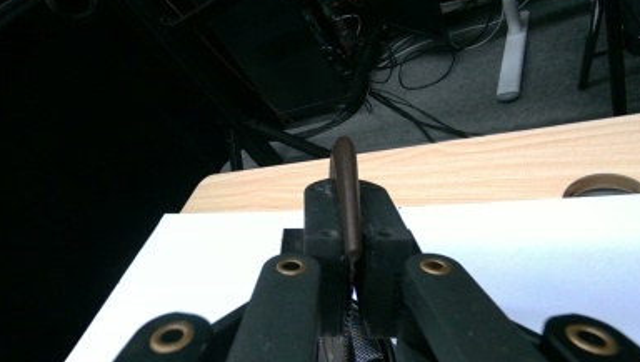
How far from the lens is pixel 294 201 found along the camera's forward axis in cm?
45.2

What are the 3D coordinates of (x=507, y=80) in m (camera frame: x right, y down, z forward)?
(0.643, -0.343, 1.259)

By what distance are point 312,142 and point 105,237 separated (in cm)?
91.9

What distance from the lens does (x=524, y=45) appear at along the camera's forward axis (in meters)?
1.35

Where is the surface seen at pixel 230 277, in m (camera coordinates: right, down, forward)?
(-0.097, 0.105, 0.389)

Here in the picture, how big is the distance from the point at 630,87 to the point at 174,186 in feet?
5.03

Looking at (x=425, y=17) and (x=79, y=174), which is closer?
(x=79, y=174)

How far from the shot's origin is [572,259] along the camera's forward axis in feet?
0.76

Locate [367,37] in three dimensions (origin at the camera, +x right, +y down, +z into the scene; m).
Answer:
(0.238, -0.721, 1.839)

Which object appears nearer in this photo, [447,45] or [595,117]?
[595,117]

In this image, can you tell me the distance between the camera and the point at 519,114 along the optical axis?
1194 mm

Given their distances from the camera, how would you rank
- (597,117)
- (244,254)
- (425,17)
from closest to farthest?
(244,254)
(597,117)
(425,17)

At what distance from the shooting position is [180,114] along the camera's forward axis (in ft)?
4.75

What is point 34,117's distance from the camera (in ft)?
3.30

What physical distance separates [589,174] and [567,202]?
0.05 meters

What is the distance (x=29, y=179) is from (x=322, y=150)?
0.99 m

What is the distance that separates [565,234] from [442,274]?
0.731 feet

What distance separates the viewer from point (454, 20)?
5.810ft

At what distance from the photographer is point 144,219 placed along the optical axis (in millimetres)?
1279

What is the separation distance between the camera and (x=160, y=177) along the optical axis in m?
1.35

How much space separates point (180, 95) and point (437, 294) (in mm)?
1548

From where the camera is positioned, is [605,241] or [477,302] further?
[605,241]

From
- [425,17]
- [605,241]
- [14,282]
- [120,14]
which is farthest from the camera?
[425,17]
